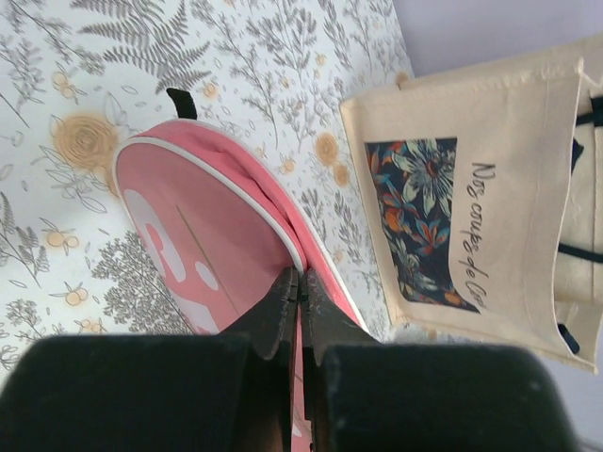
<question>Let me know the depth of the surface at 89,104. [cm] Round it. Tell me briefly.</question>
<answer>Close to 28cm.</answer>
<question>Depth to the surface at 36,321, please. [cm] Round it. Tell me briefly.</question>
<answer>27cm from the camera.</answer>
<question>Give the depth of the surface at 241,245 relative to the camera. [cm] Round it. Answer in a sentence.</question>
<answer>That's 16cm.</answer>
<question>Say how far the surface at 196,62 is from the surface at 564,142. [cm] Round it. Answer in a sentence.</question>
<answer>It's about 33cm.</answer>
<question>Where along the depth axis is the surface at 564,142, counting from the camera, in cm? Round it. Answer in a sentence.</question>
<answer>It's 30cm away.</answer>
<question>I want to know how far the surface at 89,104 is from the surface at 157,87. [cm] Round it. Answer in a sentence.</question>
<answer>I get 6cm.</answer>
<question>So how far away from us is the surface at 196,62 in this picture, in cm? Round it. Tell me briefly.</question>
<answer>34cm or so.</answer>
<question>Estimate how far the surface at 153,101 lies from the surface at 241,245 in the physical scene. [cm] Round it. Tell me briefly.</question>
<answer>Approximately 22cm.</answer>
